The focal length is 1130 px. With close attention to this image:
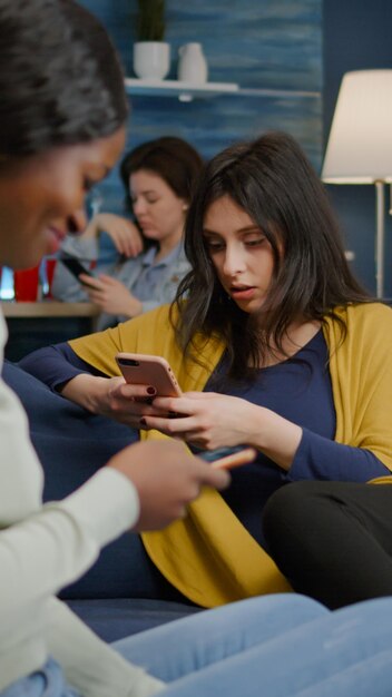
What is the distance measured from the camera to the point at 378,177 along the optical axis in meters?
4.19

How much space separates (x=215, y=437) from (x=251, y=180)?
1.55ft

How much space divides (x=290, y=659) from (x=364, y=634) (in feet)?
0.22

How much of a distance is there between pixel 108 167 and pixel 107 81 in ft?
0.21

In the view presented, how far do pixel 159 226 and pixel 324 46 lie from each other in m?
1.42

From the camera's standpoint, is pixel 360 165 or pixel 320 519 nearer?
pixel 320 519

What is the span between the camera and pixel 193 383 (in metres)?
1.95

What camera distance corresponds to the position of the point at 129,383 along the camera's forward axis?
173 centimetres

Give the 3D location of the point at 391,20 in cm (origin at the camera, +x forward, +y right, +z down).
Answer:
(498, 86, -145)

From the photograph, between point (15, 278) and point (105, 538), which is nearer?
point (105, 538)

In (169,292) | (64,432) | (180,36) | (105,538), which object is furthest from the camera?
(180,36)

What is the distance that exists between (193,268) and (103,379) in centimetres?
28

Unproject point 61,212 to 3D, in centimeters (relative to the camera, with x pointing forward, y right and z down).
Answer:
(78, -9, -9)

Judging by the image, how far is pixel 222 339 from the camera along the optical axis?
79.0 inches

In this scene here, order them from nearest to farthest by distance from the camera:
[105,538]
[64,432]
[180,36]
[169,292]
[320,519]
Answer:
1. [105,538]
2. [320,519]
3. [64,432]
4. [169,292]
5. [180,36]

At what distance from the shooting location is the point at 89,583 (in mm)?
1836

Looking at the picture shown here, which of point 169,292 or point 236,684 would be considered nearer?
point 236,684

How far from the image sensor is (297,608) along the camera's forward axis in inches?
40.4

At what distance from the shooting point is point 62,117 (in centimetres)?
74

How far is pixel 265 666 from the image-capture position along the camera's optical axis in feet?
2.85

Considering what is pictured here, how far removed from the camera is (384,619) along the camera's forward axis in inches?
35.9

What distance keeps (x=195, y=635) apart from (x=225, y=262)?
997 millimetres

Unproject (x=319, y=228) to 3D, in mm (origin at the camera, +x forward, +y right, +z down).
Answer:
(1927, 210, -204)
